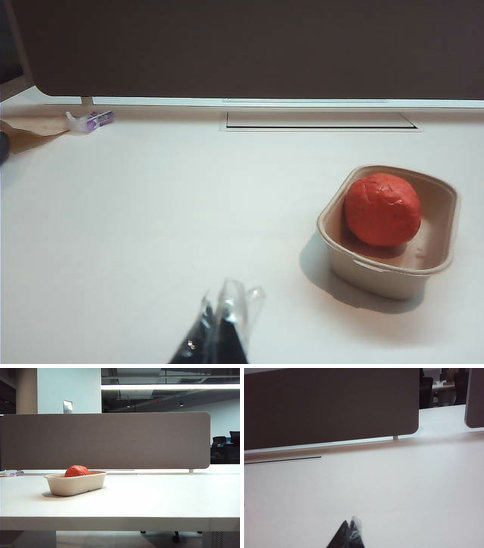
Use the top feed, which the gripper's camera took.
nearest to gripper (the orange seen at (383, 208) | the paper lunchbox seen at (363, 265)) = paper lunchbox
